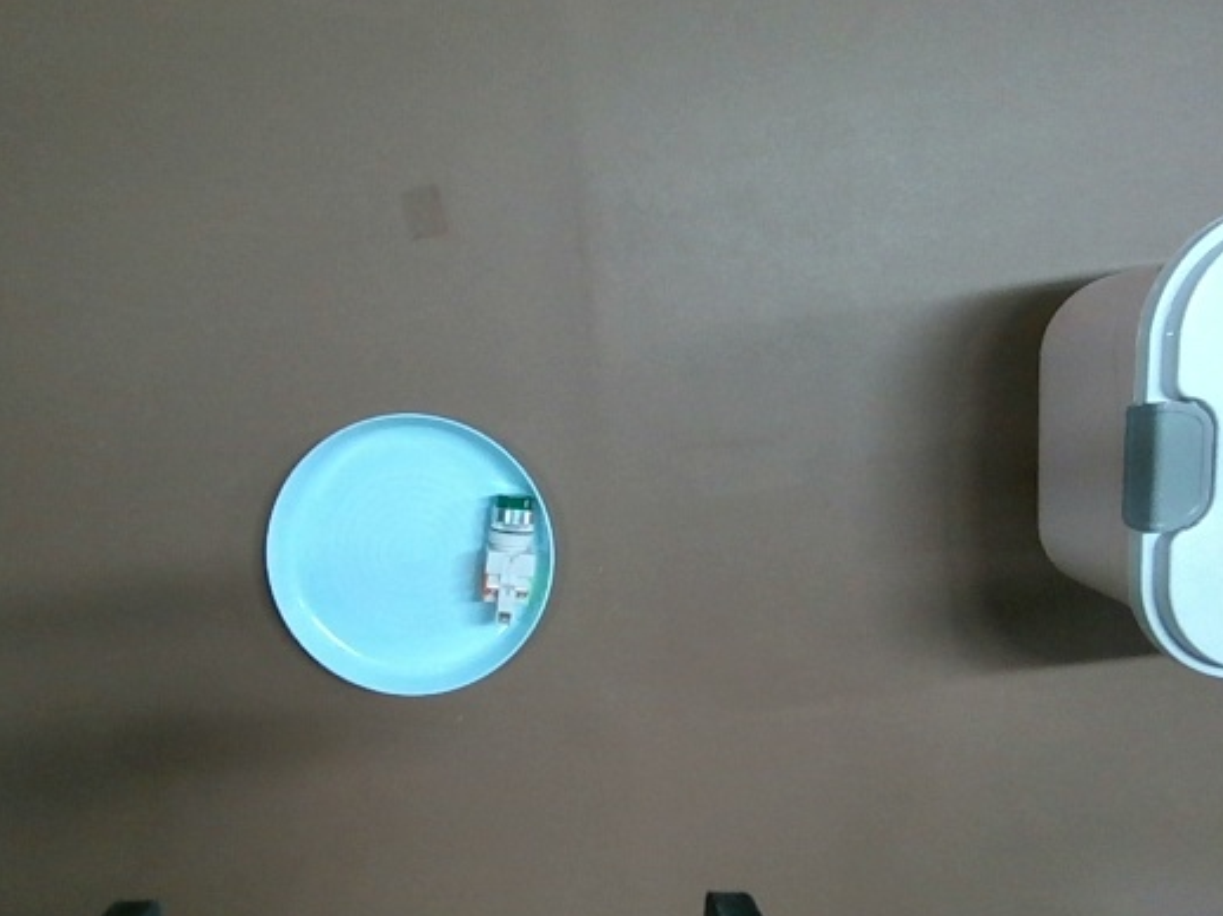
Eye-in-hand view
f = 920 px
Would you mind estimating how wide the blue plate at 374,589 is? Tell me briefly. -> Edge to edge, the blue plate at 374,589 spans 18.6 cm.
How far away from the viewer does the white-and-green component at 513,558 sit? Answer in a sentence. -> The white-and-green component at 513,558 appears at a camera distance of 57.0 cm.
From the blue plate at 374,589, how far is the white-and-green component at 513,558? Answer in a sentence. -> Taking depth into account, the blue plate at 374,589 and the white-and-green component at 513,558 are 9.8 cm apart.
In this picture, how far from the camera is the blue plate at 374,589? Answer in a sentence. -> The image puts the blue plate at 374,589 at a depth of 60.2 cm.
